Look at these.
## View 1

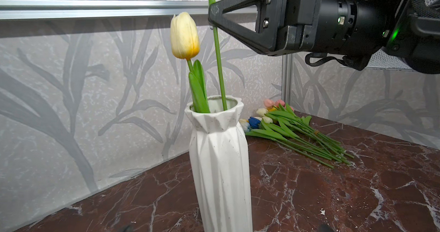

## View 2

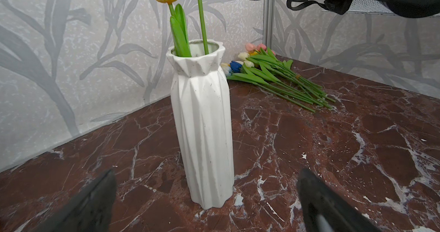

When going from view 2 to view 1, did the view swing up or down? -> up
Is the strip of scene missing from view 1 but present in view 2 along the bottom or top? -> bottom
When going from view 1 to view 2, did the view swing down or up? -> down
